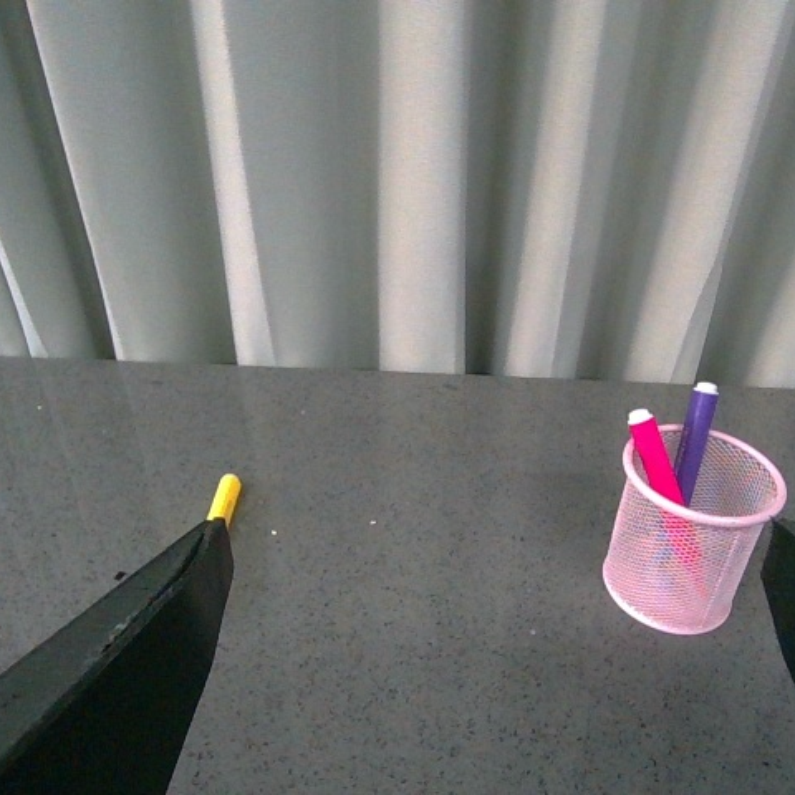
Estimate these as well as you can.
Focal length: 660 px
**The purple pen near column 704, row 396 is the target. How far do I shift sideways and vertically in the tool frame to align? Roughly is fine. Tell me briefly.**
The gripper should go 14 cm right and 10 cm down.

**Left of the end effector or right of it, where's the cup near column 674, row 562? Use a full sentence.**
The cup near column 674, row 562 lies to the gripper's right.

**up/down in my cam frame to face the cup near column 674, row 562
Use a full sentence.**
To face the cup near column 674, row 562 head-on, the arm should shift in its camera frame down.

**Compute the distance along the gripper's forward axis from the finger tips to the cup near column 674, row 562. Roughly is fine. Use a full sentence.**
In the pointing direction, the distance still to close between the jaws and the cup near column 674, row 562 is 20 cm.

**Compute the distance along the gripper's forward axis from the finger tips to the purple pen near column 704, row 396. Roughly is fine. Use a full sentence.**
The fingertips would draw level with the purple pen near column 704, row 396 after a forward move of 23 cm.

